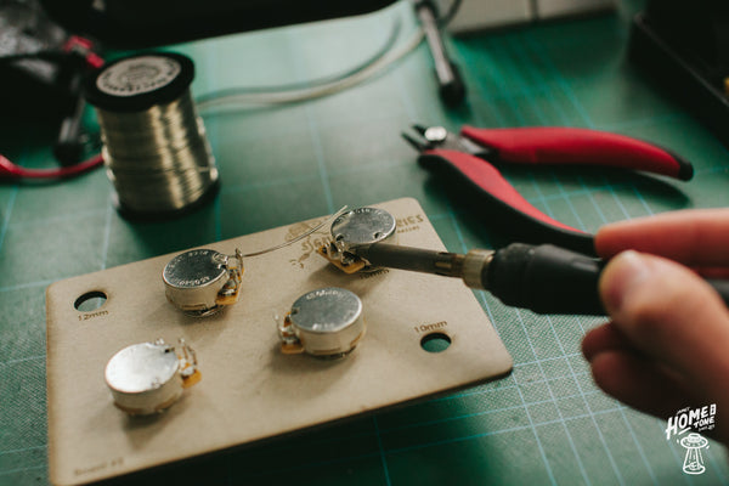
Q: The black soldering iron handle at 544,280 is how far from the pliers at 536,152?
A: 12.9 centimetres
Q: Give me the range from the camera to the black soldering iron handle at 544,280.
A: 28.5 centimetres
Q: Can you estimate how far the solder spool at 152,135 is from the black spool flange at 140,82?
A: 2.2 centimetres
